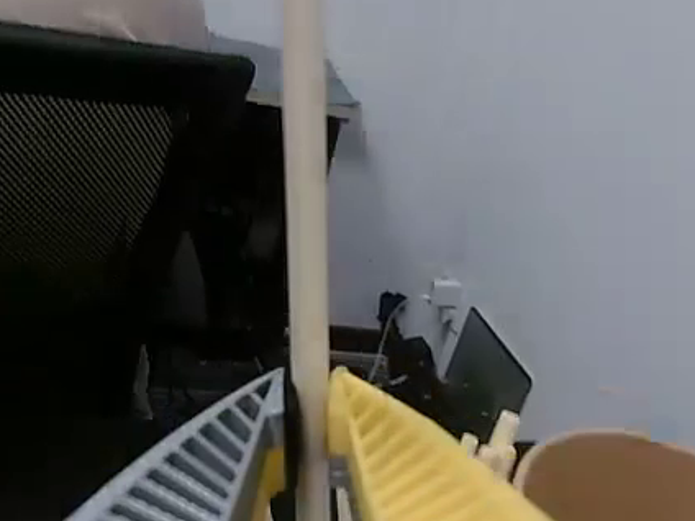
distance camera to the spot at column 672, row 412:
111 cm
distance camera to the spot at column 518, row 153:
154 cm
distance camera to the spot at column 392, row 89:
191 cm
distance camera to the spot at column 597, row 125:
130 cm
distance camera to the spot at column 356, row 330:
215 cm
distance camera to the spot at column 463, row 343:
178 cm
